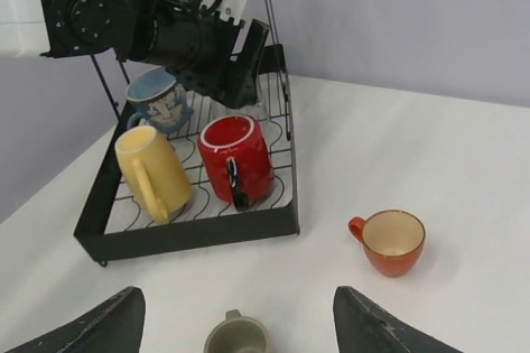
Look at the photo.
Which way is the red mug @ (232,145) from the gripper, left or right?

Should be left.

How far ahead of the fingertips, along the approach axis, is the dish rack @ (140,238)?

271 mm or so.

I need the approach-axis distance from the fingertips to the red mug @ (232,145).

Around 342 mm forward.

Lateral shift needed to align the end effector with the dish rack?

131 mm left.

